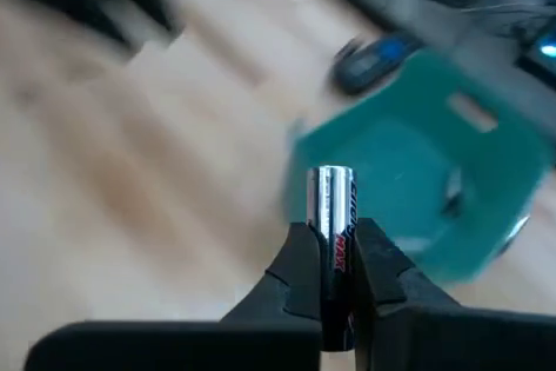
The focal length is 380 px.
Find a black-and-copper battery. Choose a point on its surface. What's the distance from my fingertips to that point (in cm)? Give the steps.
Where the fingertips would meet: pixel (315, 242), depth ≈ 10.9 cm
Black-and-copper battery: pixel (332, 180), depth ≈ 9.9 cm
Ahead = object depth - fingertip depth = 9.9 - 10.9 = -1.0 cm
Right of the fingertips ≈ 0.3 cm
Down from the fingertips ≈ -1.8 cm
Straight-line distance = √(ahead² + right² + down²) = √((-1.0)² + 0.3² + (-1.8)²) = 2.1 cm
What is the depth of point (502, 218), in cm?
27.0
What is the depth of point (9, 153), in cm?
26.9
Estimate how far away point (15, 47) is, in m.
0.324
